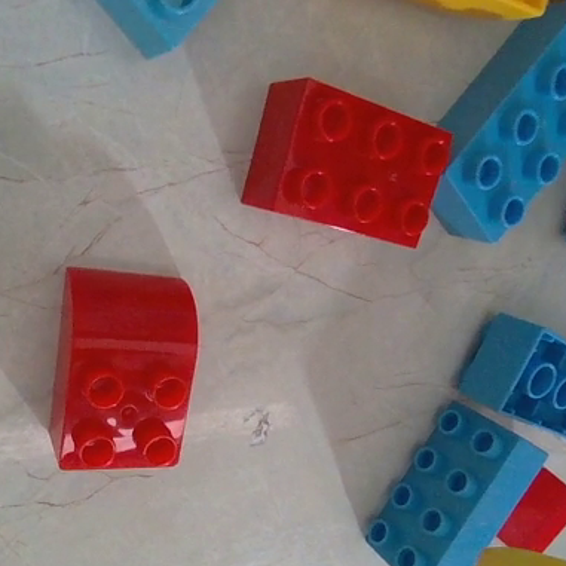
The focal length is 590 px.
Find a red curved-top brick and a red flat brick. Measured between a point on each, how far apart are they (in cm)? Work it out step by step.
Red curved-top brick: pixel (125, 373), depth ≈ 14.1 cm
Red flat brick: pixel (351, 162), depth ≈ 14.6 cm
Offset in the image plane ≈ 7.7 cm
Depth offset = 14.6 - 14.1 = 0.5 cm
Distance = sqrt(offset in the image plane^2 + depth offset^2) = sqrt(7.7^2 + 0.5^2) = 7.7 cm
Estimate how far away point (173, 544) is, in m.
0.189
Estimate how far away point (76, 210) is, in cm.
14.3
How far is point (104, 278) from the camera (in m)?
0.147
